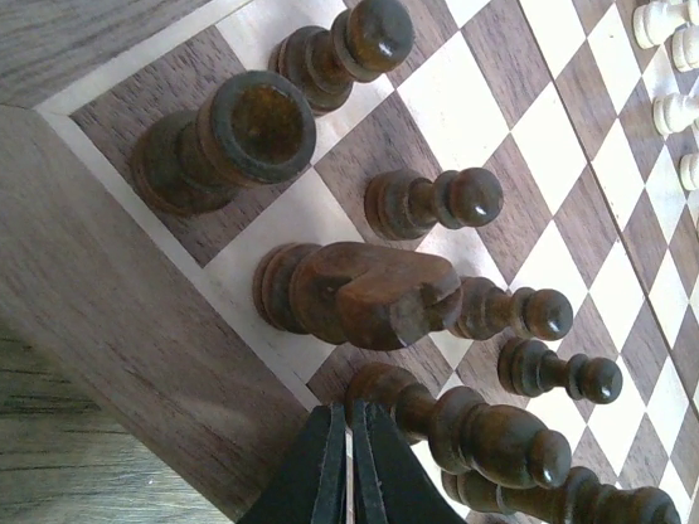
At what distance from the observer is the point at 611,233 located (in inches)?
6.68

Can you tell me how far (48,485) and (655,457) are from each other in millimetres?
202

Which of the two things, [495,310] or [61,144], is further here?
[495,310]

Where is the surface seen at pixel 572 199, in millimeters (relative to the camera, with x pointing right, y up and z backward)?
(70, 20, -155)

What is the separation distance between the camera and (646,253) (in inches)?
7.30

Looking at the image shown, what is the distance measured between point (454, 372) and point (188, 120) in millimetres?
85

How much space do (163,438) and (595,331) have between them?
0.453 feet

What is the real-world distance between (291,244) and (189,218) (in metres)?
0.019

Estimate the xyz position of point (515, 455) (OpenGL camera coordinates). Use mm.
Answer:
(25, -29, -75)

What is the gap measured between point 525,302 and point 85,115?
0.089m

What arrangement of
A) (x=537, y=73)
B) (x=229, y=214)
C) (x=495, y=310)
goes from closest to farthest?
(x=229, y=214)
(x=495, y=310)
(x=537, y=73)

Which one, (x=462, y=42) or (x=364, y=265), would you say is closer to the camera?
(x=364, y=265)

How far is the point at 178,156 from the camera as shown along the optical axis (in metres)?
0.067

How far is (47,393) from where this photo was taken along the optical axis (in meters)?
0.091

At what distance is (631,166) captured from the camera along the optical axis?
18.0 centimetres

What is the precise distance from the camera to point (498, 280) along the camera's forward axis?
0.132 m

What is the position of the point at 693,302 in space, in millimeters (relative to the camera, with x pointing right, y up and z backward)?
(149, -18, -213)

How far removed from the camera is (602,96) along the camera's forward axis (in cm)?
16.8

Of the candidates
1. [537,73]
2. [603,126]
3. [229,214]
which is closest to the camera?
[229,214]

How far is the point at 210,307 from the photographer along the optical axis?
85 millimetres

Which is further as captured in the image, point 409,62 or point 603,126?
point 603,126

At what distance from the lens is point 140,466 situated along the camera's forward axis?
0.331ft

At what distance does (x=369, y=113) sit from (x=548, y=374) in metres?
0.077
